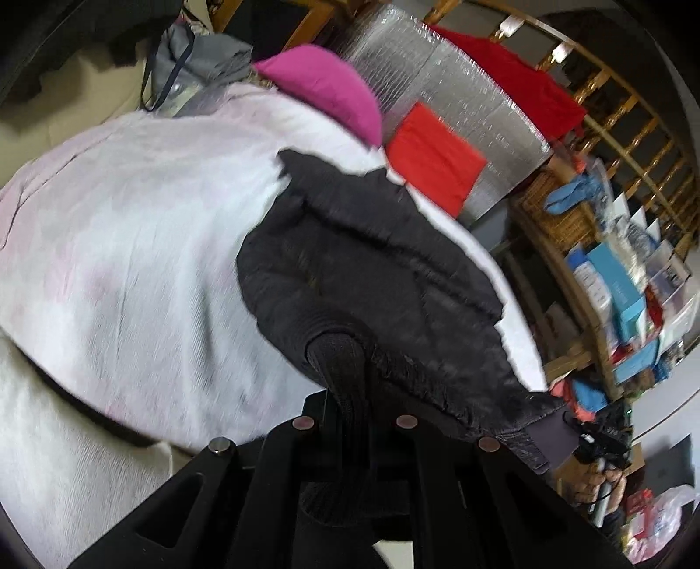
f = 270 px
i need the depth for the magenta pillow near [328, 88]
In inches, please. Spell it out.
Nineteen inches
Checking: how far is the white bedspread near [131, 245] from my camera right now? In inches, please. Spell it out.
Eight inches
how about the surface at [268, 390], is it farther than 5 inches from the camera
Yes
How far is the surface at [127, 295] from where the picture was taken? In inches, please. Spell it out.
Seven inches
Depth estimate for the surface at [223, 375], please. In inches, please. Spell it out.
Eight inches
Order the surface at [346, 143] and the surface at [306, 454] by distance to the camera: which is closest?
The surface at [306, 454]
